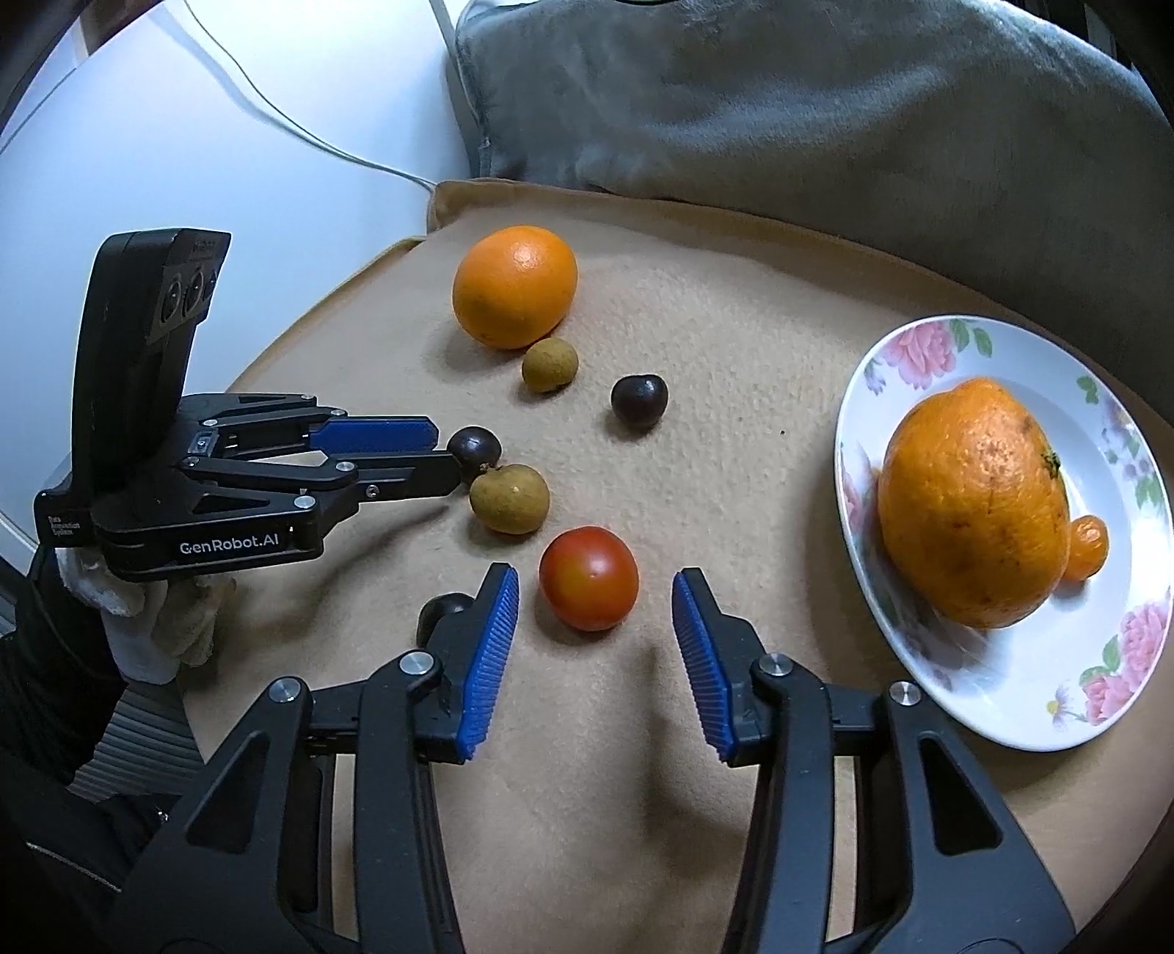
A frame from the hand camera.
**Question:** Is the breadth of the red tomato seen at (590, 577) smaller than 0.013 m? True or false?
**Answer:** False.

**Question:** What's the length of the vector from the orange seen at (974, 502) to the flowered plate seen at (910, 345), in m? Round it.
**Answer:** 0.10 m.

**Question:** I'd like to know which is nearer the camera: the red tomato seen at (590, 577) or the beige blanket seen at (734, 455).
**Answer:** The red tomato.

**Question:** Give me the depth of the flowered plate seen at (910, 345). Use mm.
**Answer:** 147 mm.

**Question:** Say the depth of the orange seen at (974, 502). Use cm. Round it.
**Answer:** 7 cm.

